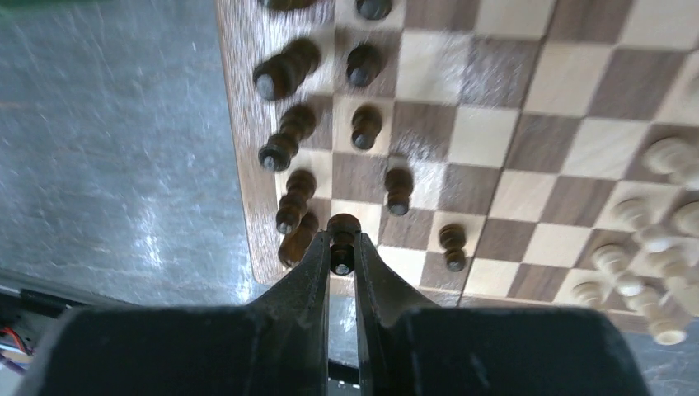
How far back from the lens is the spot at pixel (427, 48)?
155 mm
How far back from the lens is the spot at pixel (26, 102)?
226 mm
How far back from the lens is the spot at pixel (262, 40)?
162 mm
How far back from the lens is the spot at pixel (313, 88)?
172 mm
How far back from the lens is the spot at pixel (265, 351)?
37 mm
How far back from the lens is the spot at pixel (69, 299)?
342 mm
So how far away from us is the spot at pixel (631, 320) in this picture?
229 mm
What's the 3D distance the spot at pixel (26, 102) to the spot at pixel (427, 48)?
251 mm
